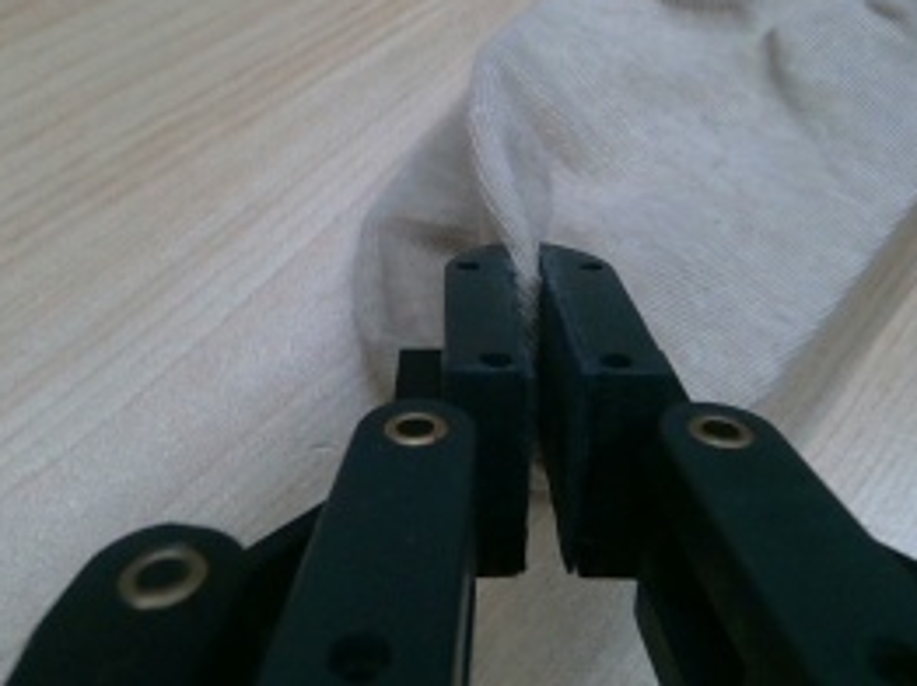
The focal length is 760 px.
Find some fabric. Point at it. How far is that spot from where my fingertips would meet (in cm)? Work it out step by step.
Where the fingertips would meet: pixel (513, 317), depth: about 11.4 cm
Fabric: pixel (701, 124), depth: about 16.4 cm
Forward = object depth - fingertip depth = 16.4 - 11.4 = 5.0 cm
Right of the fingertips: about 4.5 cm
Down from the fingertips: about -3.8 cm
Straight-line distance = sqrt(forward^2 + right^2 + down^2) = sqrt(5.0^2 + 4.5^2 + (-3.8)^2) = 7.7 cm
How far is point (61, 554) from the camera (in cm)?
12.3
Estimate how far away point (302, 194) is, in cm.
16.1
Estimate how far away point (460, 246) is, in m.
0.143
